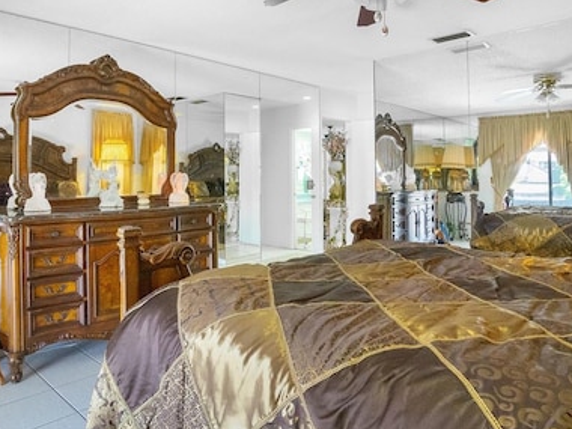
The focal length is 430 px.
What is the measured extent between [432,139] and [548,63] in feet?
3.65

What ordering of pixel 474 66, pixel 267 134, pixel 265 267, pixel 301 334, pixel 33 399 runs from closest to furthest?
pixel 301 334
pixel 265 267
pixel 33 399
pixel 474 66
pixel 267 134

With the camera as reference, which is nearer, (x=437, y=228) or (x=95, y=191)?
(x=95, y=191)

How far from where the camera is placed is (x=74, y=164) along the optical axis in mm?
3262

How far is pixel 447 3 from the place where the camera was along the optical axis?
2.97 m

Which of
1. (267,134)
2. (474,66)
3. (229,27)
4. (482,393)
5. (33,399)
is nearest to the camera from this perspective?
(482,393)

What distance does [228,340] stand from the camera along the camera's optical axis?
1194 mm

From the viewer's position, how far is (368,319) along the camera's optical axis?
121cm

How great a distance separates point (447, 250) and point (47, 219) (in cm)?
230

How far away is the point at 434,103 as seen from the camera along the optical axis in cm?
426

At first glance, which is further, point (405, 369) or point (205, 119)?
point (205, 119)

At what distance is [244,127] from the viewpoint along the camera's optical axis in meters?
5.50

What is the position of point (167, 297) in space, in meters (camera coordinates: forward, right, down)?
(1.49, -0.41, 0.28)

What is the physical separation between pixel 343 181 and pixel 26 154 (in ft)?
14.7

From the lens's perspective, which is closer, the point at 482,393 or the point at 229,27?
the point at 482,393

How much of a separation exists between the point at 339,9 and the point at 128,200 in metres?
2.26

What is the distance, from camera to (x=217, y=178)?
200 inches

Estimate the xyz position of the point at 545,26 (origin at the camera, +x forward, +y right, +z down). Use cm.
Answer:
(345, 203, -149)

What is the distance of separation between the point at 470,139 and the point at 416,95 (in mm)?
712

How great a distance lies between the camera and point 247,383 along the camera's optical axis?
1111mm

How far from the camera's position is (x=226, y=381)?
45.3 inches

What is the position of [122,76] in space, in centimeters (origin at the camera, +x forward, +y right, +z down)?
(333, -133, -113)

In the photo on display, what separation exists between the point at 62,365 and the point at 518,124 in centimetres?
390
